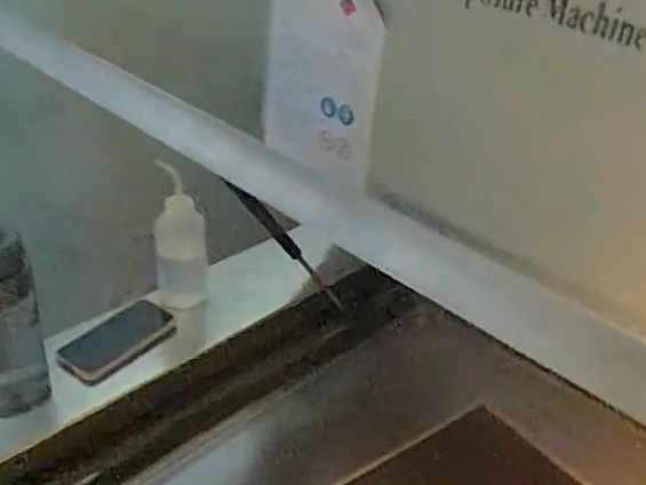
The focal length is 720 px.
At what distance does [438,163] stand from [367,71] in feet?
0.57

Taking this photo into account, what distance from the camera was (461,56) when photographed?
0.89 meters

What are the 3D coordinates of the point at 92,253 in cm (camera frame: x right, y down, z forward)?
(-38.0, 1.8, 117.6)

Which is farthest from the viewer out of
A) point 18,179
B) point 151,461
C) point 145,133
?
point 18,179

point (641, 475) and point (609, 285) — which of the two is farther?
point (641, 475)

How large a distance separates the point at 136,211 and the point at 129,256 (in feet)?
0.30

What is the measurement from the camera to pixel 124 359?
0.98 meters

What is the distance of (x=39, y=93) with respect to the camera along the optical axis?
1067 mm

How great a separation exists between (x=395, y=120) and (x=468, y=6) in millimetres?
227

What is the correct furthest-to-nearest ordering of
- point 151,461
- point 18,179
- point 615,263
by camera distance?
point 18,179
point 151,461
point 615,263

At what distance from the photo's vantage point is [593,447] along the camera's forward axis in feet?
3.41

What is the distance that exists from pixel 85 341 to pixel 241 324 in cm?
22.8

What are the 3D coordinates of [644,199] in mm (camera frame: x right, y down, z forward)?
(341, -46, 761)

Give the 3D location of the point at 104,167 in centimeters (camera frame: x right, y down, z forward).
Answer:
(-33.3, -11.4, 108.9)

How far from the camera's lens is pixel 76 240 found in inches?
46.03

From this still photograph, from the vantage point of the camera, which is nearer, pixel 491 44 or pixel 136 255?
pixel 491 44

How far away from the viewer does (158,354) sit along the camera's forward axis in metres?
1.01

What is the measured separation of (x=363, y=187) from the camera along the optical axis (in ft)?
3.61

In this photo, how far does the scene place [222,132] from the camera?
43.32 inches

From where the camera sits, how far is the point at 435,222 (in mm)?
1108

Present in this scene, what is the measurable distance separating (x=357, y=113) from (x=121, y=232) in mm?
423

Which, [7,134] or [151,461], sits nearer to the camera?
[151,461]

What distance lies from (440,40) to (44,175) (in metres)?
0.65
